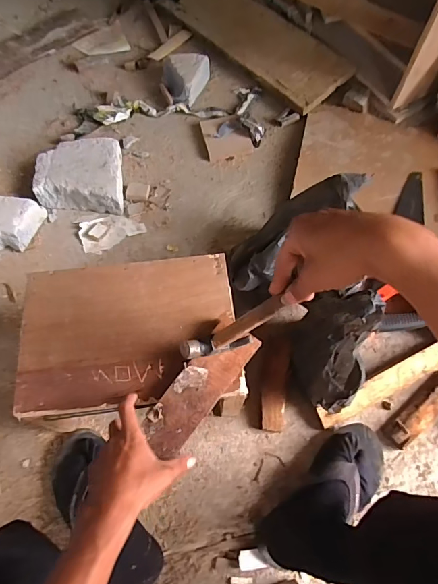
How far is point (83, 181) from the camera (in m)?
0.94
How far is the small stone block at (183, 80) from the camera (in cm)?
110.1
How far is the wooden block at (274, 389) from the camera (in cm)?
75.7
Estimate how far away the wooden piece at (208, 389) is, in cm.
54.0
